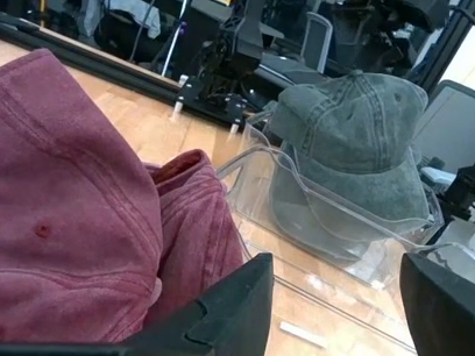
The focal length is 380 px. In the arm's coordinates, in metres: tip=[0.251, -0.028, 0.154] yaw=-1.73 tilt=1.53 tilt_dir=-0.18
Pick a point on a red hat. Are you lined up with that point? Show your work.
Red hat: at (35, 211)
Spot straight below the gripper: below the picture
Offset right in the picture ~ -0.122 m
Offset up in the picture ~ 0.081 m
Picture right, in the arm's axes = (cos(yaw), sin(yaw)) = (cos(-1.73), sin(-1.73)) = (-0.159, -0.987)
Picture up, in the arm's axes = (-sin(yaw), cos(yaw)) = (0.987, -0.159)
Move = offset right * picture right + offset up * picture up = -0.122 * (-0.159, -0.987) + 0.081 * (0.987, -0.159) = (0.099, 0.108) m
Target = tip + move = (0.251, -0.028) + (0.099, 0.108) = (0.350, 0.080) m
Length of the move = sqrt(0.099**2 + 0.108**2) = 0.147 m
Lined up (within 0.02 m)? 0.147 >= 0.02, so no
